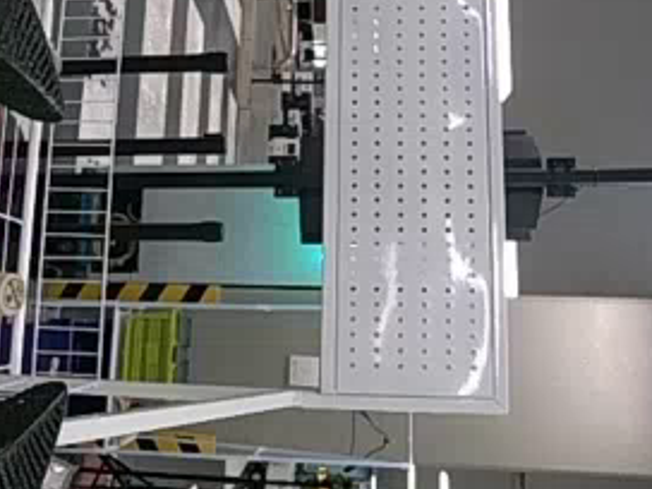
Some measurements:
**please estimate depth for the point at (466, 308)
Report lengths in millimeters. Write numbers in words.**
Five hundred fifty-eight millimetres.

**What depth does the camera see the point at (379, 312) at? Report lengths in millimeters. Write numbers in words.**
Five hundred fifty-five millimetres.

**As seen in the photo, which lies farther from the camera: the point at (425, 75) or the point at (166, 451)?**
The point at (166, 451).

**Estimate, in the real 3D scene, the distance from the point at (195, 99) to the point at (648, 111). Report lengths in millimeters. Write numbers in words.**
Three thousand three hundred thirty-nine millimetres.

**Checking: how far is the point at (466, 308) from the point at (166, 451)? Report lengths in millimeters. Write numbers in words.**
One thousand eight hundred thirty-seven millimetres.

**Do you think the point at (648, 111) or the point at (367, 375) is closer to the camera?**
The point at (367, 375).

**Say how far the point at (425, 75) is from the point at (379, 312). Report lengths in millimeters. Write numbers in words.**
Two hundred sixty-eight millimetres.

